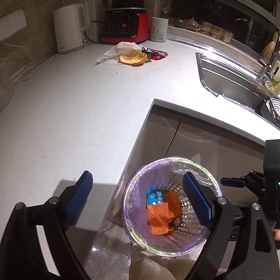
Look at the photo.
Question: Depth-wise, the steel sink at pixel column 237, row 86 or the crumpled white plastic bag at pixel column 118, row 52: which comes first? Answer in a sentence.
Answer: Weighing the steel sink at pixel column 237, row 86 against the crumpled white plastic bag at pixel column 118, row 52 for camera distance, the nearer is the crumpled white plastic bag.

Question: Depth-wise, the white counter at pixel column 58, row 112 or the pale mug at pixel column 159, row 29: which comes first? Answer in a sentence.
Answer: Weighing the white counter at pixel column 58, row 112 against the pale mug at pixel column 159, row 29 for camera distance, the nearer is the white counter.

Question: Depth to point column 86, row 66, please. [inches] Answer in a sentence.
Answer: The estimated depth of point column 86, row 66 from the camera is 14 in.

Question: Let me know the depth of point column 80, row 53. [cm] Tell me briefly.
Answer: Point column 80, row 53 sits 44 cm from the camera.

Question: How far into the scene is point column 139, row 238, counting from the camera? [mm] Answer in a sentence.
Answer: From the viewpoint of this photo, point column 139, row 238 is 239 mm away.

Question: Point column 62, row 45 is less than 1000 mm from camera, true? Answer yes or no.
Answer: yes

